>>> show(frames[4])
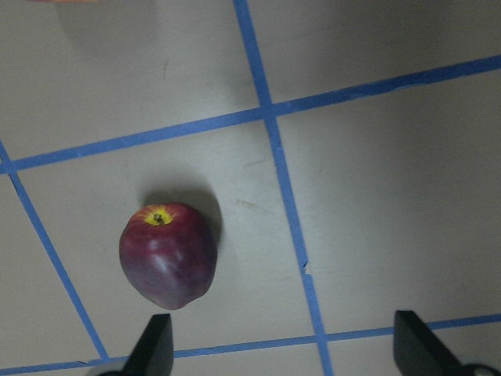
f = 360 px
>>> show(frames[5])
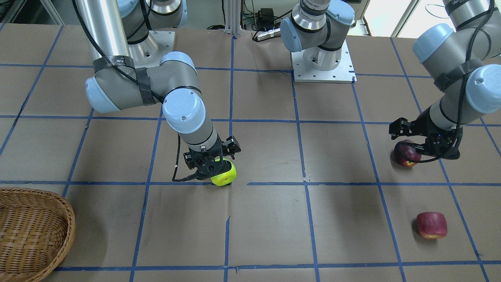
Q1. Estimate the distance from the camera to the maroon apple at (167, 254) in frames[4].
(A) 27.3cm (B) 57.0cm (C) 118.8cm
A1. (A)

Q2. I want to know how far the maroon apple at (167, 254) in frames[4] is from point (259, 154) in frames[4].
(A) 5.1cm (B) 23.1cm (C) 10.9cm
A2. (C)

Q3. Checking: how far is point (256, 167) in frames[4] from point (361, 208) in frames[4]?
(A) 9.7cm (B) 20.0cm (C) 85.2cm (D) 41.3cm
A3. (A)

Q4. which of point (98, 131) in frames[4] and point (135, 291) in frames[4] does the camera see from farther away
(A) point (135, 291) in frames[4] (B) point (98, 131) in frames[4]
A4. (A)

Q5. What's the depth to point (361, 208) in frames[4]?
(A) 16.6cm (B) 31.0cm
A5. (B)

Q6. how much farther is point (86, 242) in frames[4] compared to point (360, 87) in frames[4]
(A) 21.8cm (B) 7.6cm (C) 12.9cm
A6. (B)

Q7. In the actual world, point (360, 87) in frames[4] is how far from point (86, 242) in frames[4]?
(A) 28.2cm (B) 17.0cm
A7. (A)

